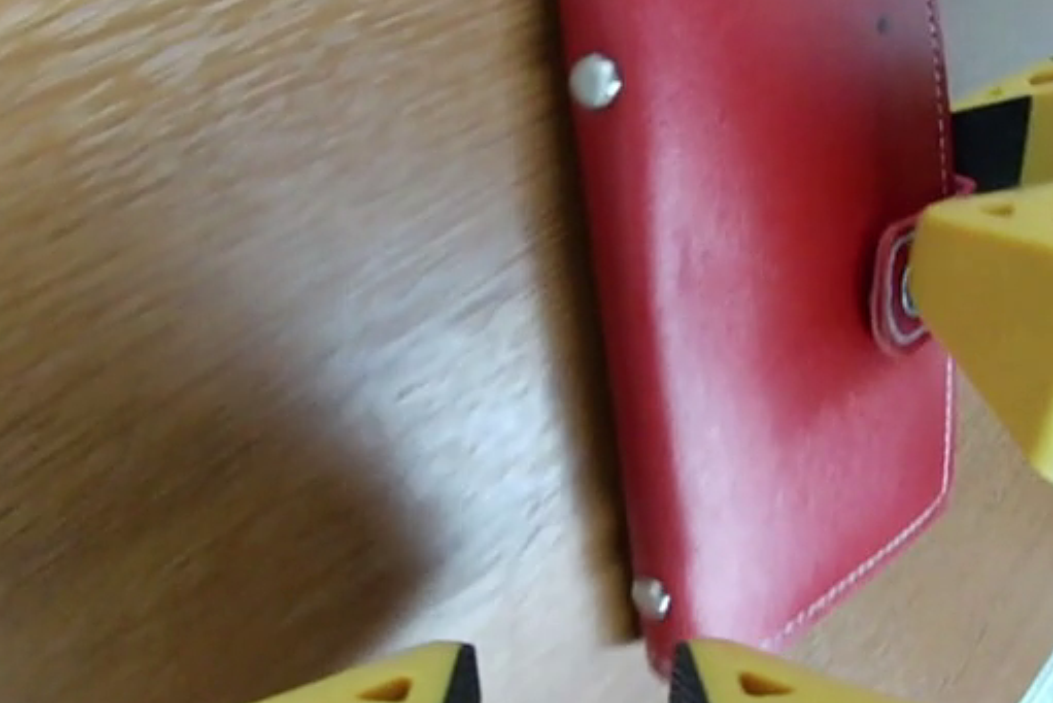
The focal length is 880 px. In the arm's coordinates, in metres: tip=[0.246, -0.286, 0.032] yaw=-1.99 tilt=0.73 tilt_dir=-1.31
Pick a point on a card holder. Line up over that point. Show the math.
Card holder: pixel (751, 266)
Where the gripper would land: (499, 584)
Gap right in the picture ~ 0.031 m
Gap up in the picture ~ 0.042 m
Picture right, in the arm's axes = (cos(yaw), sin(yaw)) = (cos(-1.99), sin(-1.99)) = (-0.407, -0.913)
Picture up, in the arm's axes = (-sin(yaw), cos(yaw)) = (0.913, -0.407)
Move = gap right * picture right + gap up * picture up = 0.031 * (-0.407, -0.913) + 0.042 * (0.913, -0.407) = (0.026, -0.045) m
Target = tip + move = (0.246, -0.286) + (0.026, -0.045) = (0.272, -0.331) m
Distance to move = sqrt(0.026**2 + (-0.045)**2) = 0.052 m
Lined up to begin with (within 0.02 m)? 0.052 >= 0.02, so no
